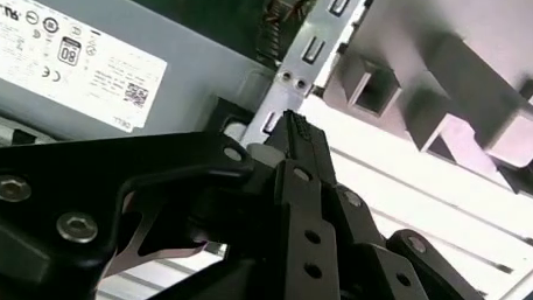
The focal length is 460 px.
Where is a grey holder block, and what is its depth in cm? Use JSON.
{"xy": [512, 130], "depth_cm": 23.1}
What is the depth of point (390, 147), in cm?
40.2
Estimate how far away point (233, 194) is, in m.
0.115
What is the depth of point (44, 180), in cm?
8.2
